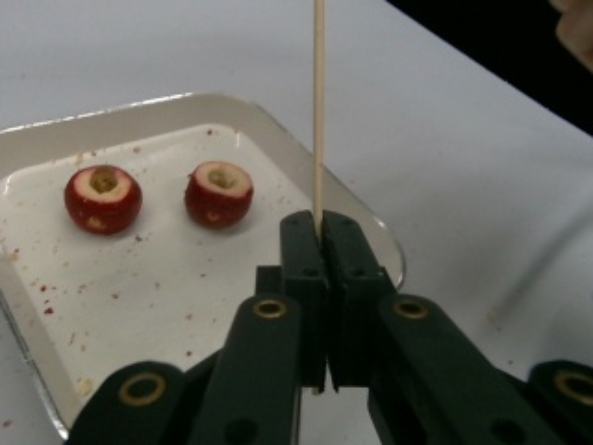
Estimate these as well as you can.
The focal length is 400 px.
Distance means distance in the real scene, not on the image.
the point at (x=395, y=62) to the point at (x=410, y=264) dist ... 25cm
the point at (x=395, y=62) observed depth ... 39cm
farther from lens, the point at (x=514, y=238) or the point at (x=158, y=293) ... The point at (x=514, y=238)
